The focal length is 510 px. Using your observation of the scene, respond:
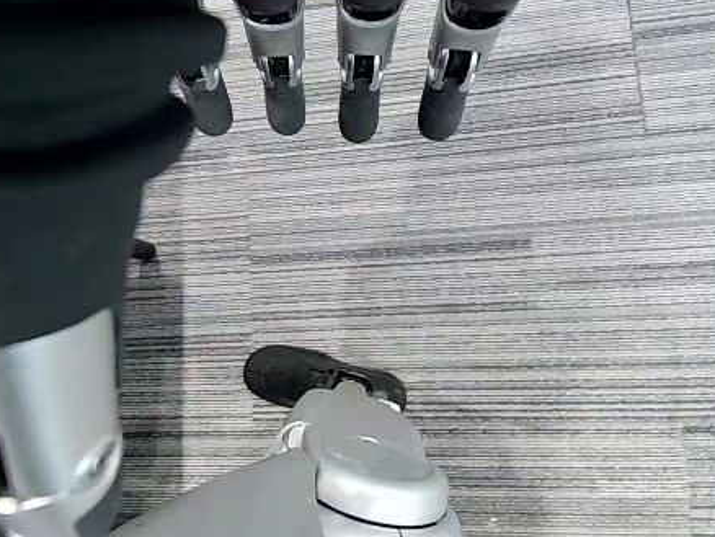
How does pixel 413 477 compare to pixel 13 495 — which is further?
pixel 413 477

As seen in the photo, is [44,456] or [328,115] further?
[328,115]

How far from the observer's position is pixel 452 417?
1.856 feet

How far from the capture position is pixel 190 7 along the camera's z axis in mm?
64

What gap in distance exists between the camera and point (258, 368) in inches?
22.87

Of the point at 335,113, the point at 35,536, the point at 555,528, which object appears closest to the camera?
the point at 35,536

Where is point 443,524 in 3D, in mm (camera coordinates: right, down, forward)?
(44, 132, 276)

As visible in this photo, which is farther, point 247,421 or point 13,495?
point 247,421

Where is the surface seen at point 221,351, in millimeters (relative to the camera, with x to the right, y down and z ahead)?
(-162, 100, 609)

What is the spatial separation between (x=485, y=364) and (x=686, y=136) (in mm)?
318

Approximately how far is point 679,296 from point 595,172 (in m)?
0.151

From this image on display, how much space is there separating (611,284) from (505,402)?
16.4 cm

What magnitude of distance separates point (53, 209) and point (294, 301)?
548 millimetres

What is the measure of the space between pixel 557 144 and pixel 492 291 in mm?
176

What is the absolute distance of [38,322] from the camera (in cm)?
6.3

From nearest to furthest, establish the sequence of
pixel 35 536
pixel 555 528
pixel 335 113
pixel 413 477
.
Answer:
pixel 35 536 → pixel 413 477 → pixel 555 528 → pixel 335 113

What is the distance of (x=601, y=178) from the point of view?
0.569 metres

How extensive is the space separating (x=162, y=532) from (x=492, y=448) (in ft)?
1.545

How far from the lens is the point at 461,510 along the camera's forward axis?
55.8 cm

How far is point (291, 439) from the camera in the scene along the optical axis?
319mm

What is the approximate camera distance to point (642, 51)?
575mm

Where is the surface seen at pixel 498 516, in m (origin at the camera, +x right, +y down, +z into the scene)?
(0.144, 0.254, 0.553)

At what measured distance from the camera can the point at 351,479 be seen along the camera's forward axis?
0.267 meters
